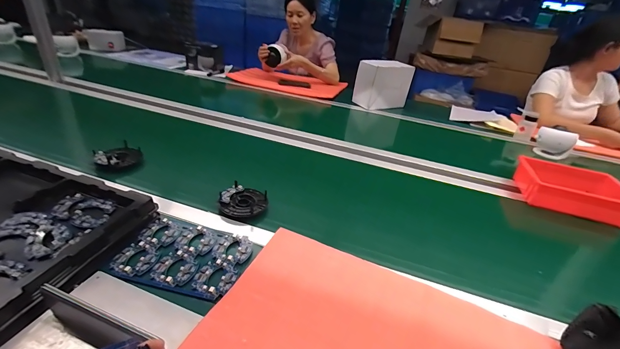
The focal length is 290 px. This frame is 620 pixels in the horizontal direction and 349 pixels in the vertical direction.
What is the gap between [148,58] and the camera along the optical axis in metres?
1.794

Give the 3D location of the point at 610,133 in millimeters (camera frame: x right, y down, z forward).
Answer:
(1254, -170, 1225)

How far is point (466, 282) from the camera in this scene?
2.828 feet

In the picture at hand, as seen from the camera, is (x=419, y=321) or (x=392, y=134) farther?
(x=392, y=134)

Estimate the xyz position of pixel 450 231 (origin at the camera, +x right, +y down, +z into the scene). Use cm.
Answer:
(43.0, 17.3, 89.9)

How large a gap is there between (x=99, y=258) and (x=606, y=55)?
1.964 m

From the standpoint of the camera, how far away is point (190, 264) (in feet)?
1.579

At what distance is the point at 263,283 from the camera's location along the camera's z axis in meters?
0.459

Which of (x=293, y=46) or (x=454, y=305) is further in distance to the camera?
(x=293, y=46)

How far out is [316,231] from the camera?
130.3cm

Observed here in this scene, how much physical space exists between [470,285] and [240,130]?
88.7cm

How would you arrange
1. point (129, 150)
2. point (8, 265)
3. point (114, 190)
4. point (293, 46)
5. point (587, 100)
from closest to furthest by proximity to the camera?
point (8, 265)
point (114, 190)
point (129, 150)
point (587, 100)
point (293, 46)

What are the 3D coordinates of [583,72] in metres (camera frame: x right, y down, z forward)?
(1.254, -0.469, 1.344)

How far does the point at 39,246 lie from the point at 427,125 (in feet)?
4.782

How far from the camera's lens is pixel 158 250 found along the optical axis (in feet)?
1.633

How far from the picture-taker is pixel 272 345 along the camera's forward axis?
386mm

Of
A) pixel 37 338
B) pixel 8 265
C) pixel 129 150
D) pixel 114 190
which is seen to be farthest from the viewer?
pixel 129 150

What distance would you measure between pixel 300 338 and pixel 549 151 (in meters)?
1.210

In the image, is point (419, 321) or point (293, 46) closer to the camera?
point (419, 321)

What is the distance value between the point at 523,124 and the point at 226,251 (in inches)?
51.25

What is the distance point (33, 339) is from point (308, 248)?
0.386 meters

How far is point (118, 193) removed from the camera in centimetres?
55.4

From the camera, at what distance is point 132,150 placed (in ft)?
2.511
